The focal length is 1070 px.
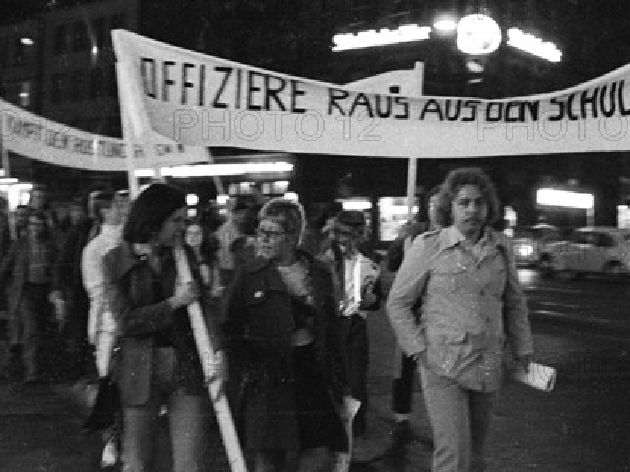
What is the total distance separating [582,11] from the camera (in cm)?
4950

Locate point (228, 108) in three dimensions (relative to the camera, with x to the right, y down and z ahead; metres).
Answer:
(-0.45, -0.66, 5.55)

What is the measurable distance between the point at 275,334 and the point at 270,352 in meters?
0.08

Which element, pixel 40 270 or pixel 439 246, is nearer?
pixel 439 246

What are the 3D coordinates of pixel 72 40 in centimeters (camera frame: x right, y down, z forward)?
(-1280, -1032, 5663)

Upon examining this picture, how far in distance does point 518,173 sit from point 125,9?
60.9ft

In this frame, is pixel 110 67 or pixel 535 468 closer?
pixel 535 468

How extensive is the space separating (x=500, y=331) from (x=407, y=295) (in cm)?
42

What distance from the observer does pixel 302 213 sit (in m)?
4.63

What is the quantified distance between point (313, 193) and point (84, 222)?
29409 millimetres

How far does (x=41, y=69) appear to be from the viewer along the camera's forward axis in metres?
59.7

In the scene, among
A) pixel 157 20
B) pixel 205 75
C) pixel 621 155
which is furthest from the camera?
pixel 621 155

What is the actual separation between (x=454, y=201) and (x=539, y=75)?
147ft

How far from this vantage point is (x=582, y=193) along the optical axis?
4954 cm

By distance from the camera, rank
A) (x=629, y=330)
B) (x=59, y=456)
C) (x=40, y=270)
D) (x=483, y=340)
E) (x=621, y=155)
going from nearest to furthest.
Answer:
(x=483, y=340) → (x=59, y=456) → (x=40, y=270) → (x=629, y=330) → (x=621, y=155)

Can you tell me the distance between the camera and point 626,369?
10647 millimetres

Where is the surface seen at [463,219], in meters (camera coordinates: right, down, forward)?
(0.63, -0.07, 4.51)

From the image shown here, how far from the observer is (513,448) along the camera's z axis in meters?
6.76

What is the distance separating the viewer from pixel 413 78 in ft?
22.9

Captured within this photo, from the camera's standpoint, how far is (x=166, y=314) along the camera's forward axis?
4126 mm

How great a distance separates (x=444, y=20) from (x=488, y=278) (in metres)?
40.4

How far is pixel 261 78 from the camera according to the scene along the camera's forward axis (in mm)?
5620

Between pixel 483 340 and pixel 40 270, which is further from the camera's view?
pixel 40 270
